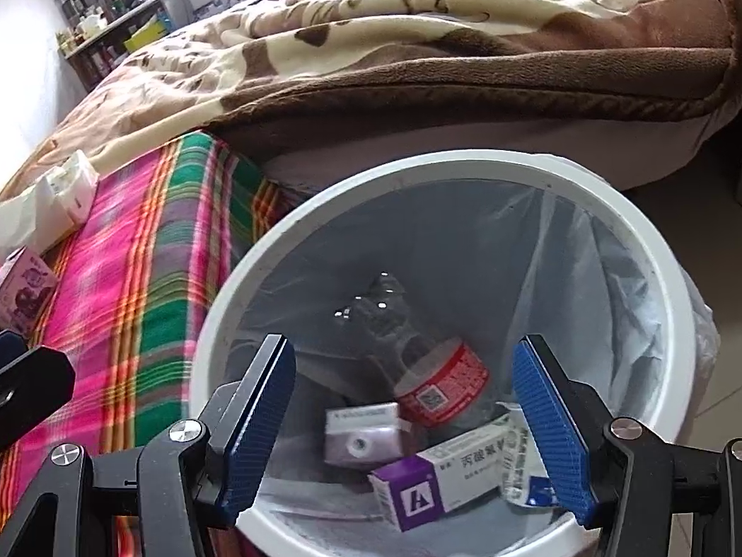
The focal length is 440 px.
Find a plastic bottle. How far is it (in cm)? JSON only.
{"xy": [438, 383], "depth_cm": 25.4}
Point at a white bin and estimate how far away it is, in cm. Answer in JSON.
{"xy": [240, 277], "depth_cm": 24.3}
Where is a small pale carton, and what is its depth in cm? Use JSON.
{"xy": [361, 432], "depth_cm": 24.6}
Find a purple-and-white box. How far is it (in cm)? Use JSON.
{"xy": [431, 482], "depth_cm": 21.6}
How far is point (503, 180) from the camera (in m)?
0.254
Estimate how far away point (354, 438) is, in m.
0.244
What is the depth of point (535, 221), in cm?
25.1
